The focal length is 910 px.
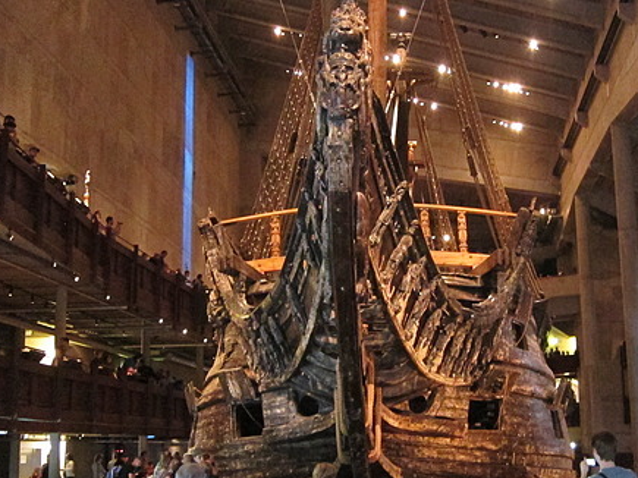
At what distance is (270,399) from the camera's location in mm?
10174

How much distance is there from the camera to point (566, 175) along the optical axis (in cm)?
2836

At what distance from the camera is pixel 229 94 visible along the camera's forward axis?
33.0m

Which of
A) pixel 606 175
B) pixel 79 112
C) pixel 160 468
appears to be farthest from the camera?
pixel 606 175

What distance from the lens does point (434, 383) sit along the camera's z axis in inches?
388

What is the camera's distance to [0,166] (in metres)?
12.4

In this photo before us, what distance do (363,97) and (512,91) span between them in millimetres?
19334

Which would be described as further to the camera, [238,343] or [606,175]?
[606,175]

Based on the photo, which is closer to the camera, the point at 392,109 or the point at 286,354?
the point at 286,354

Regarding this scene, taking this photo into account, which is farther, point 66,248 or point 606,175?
point 606,175

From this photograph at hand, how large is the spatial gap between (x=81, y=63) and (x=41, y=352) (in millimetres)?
6873

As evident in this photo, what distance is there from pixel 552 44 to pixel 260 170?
1552 centimetres

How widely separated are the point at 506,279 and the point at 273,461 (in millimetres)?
3836

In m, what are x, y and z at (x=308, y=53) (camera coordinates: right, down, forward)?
(-0.18, -3.60, 17.80)

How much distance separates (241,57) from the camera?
34087mm

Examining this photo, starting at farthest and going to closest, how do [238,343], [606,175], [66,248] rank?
[606,175] > [66,248] > [238,343]

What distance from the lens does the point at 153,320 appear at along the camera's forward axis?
67.5ft

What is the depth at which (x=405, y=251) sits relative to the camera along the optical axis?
9720 mm

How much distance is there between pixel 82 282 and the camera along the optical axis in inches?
631

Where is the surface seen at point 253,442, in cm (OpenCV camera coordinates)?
(-73, 227, 1024)

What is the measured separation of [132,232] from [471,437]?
49.0 ft

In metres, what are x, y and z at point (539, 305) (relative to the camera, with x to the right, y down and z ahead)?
(3.84, 1.17, 15.63)

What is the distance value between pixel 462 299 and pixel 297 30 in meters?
18.9
